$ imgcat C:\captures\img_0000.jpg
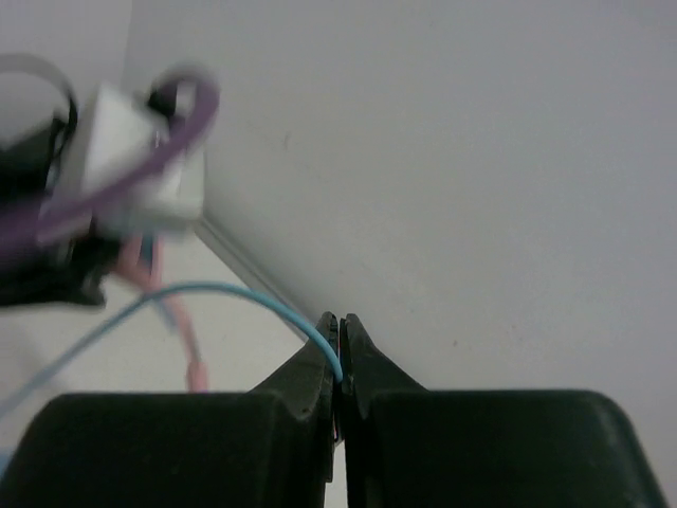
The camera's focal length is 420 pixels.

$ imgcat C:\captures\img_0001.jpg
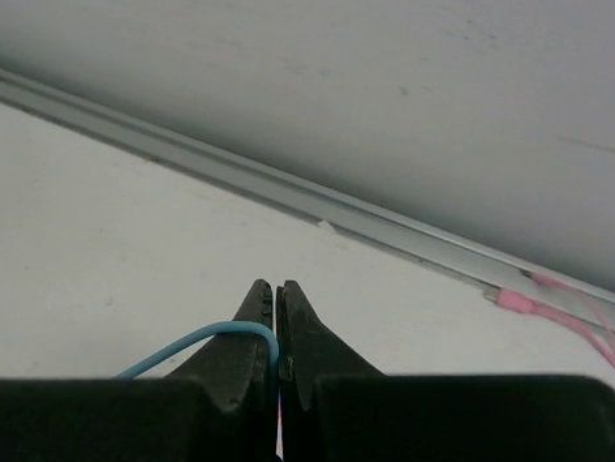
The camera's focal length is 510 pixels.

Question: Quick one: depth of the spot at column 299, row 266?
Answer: The camera is separated from the spot at column 299, row 266 by 511mm.

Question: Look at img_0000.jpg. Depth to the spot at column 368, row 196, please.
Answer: The spot at column 368, row 196 lies at roughly 597mm from the camera.

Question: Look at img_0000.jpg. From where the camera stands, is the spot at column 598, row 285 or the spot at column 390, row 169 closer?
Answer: Weighing the spot at column 598, row 285 against the spot at column 390, row 169 for camera distance, the nearer is the spot at column 598, row 285.

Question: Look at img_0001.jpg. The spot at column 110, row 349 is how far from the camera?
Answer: Measured from the camera, the spot at column 110, row 349 is 466mm away.

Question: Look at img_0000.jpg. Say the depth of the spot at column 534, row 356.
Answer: As far as I can tell, the spot at column 534, row 356 is 547mm from the camera.

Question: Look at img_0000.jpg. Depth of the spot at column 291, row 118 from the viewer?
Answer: The distance between the camera and the spot at column 291, row 118 comes out to 621mm.

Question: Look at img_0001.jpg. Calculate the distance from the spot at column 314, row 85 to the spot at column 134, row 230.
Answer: Taking depth into account, the spot at column 314, row 85 and the spot at column 134, row 230 are 236mm apart.

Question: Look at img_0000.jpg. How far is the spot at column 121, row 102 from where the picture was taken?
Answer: The estimated depth of the spot at column 121, row 102 from the camera is 163mm.

